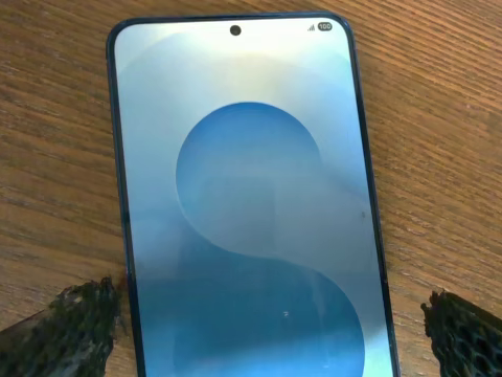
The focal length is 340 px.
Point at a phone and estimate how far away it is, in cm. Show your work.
Location: (258, 281)
Endpoints: (122, 211), (373, 186)
Span in pixels = √((373 - 122)² + (211 - 186)²) = 252 px
Physical span ≈ 7.9 cm
Distance = focal length × physical span / span in pixels = 340 × 7.9 / 252 = 10.7 cm
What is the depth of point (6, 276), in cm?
9.8
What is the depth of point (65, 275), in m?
0.101
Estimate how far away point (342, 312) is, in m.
0.106
